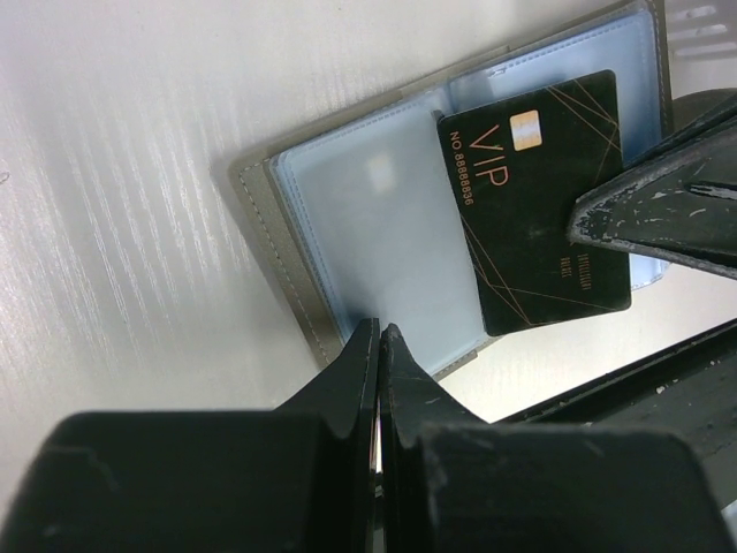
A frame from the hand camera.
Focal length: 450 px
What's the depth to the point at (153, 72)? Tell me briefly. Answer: Roughly 4.5 in.
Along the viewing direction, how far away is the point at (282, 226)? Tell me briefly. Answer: Roughly 5.3 in from the viewpoint.
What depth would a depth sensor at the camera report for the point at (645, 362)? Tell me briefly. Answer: Approximately 9.3 in.
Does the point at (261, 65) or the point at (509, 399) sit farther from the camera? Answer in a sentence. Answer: That's the point at (509, 399).
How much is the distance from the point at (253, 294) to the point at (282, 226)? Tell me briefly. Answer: Roughly 0.9 in.
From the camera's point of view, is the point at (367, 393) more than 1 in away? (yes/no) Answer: yes
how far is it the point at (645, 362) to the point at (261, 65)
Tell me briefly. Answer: Roughly 9.1 in in a straight line.
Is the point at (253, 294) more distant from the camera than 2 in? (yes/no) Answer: yes
